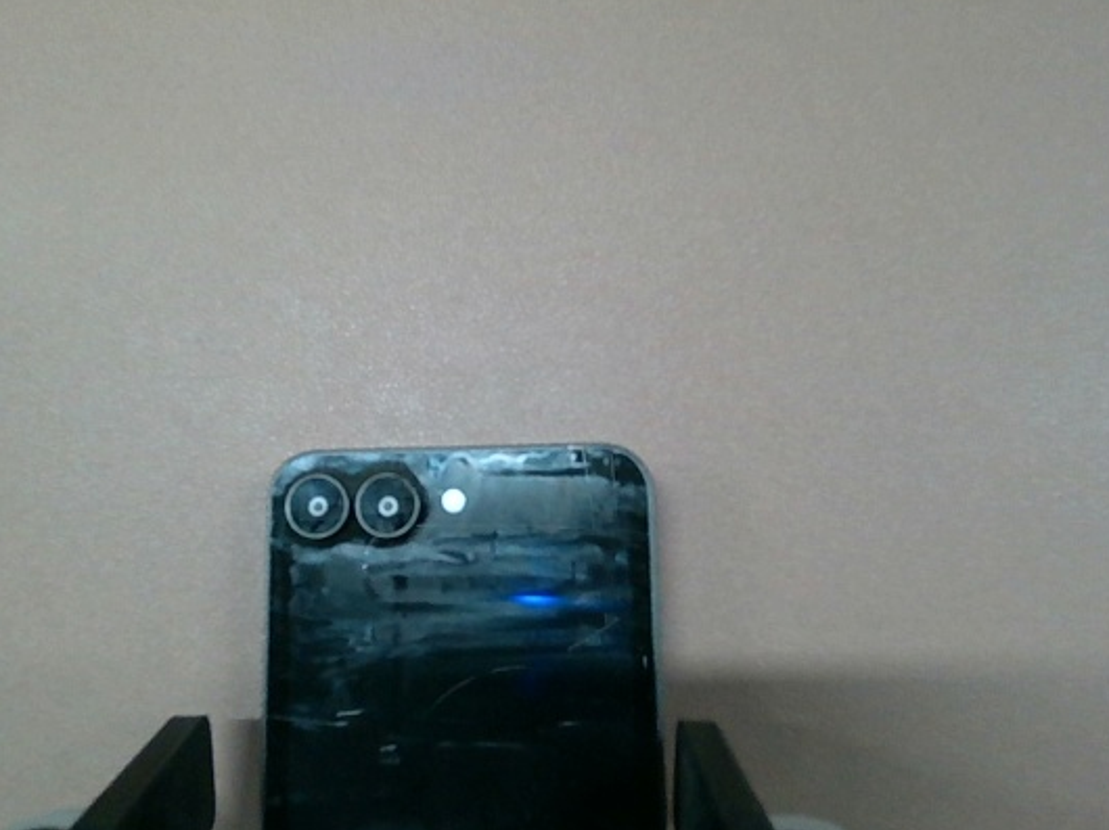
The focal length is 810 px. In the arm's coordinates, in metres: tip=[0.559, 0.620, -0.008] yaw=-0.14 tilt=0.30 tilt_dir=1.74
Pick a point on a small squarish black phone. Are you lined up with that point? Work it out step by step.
Small squarish black phone: pixel (465, 739)
Where the gripper would land: (452, 743)
Offset right in the image ~ 0.005 m
Offset up in the image ~ 0.005 m
Image right, in the arm's axes = (cos(yaw), sin(yaw)) = (cos(-0.14), sin(-0.14)) = (0.990, -0.140)
Image up, in the arm's axes = (-sin(yaw), cos(yaw)) = (0.140, 0.990)
Move = offset right * image right + offset up * image up = 0.005 * (0.990, -0.140) + 0.005 * (0.140, 0.990) = (0.006, 0.004) m
New position = tip + move = (0.559, 0.620) + (0.006, 0.004) = (0.565, 0.624) m
Length of the move = sqrt(0.006**2 + 0.004**2) = 0.007 m
Lined up (within 0.02 m)? 0.007 < 0.02, so yes
